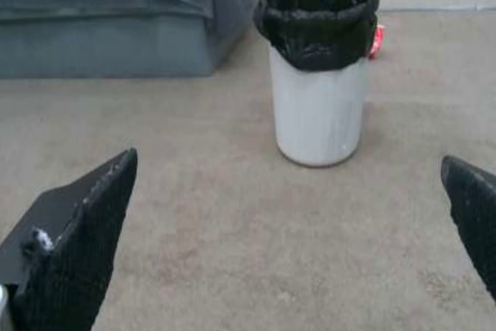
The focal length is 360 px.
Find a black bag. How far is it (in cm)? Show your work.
Position in the image: (318, 20)
Opposite edges: (255, 24), (376, 24)
Apparent size = 376 - 255 = 121 px
Actual size ≈ 23.7 cm
Depth = focal length · actual size / apparent size = 360 · 23.7 / 121 = 70.5 cm
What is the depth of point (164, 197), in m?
0.768
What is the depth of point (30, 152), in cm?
97.0
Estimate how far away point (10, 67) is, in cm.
140.9
